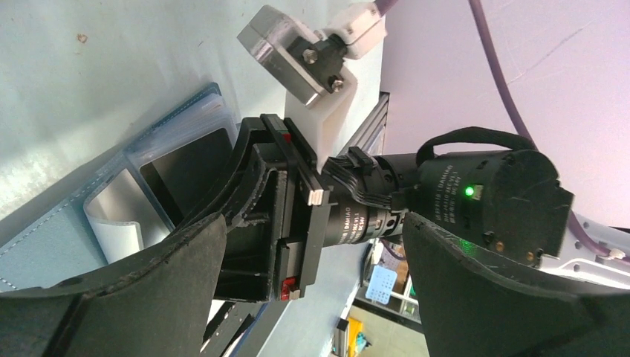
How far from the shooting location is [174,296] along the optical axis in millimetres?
94

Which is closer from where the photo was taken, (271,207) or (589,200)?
(271,207)

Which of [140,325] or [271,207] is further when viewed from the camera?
[271,207]

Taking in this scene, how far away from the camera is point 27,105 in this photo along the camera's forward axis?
0.432 feet

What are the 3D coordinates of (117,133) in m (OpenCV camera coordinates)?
(-0.107, -0.025, 0.170)

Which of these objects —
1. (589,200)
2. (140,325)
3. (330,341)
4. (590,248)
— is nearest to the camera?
(140,325)

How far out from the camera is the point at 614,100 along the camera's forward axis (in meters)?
0.538

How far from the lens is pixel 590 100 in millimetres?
553

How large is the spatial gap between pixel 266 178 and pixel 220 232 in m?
0.032

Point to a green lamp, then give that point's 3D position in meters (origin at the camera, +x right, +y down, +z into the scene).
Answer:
[467, 191], at (0.073, 0.006, 0.153)

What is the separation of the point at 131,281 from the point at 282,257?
0.103 meters

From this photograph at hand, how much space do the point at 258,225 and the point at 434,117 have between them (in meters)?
0.628

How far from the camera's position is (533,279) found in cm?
6.9

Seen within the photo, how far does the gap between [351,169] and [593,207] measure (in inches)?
28.31

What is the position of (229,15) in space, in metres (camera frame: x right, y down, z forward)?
(-0.061, -0.116, 0.223)

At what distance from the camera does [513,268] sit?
0.080 m

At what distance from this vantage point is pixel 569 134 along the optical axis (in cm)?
59.8

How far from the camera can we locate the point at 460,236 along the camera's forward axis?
158mm
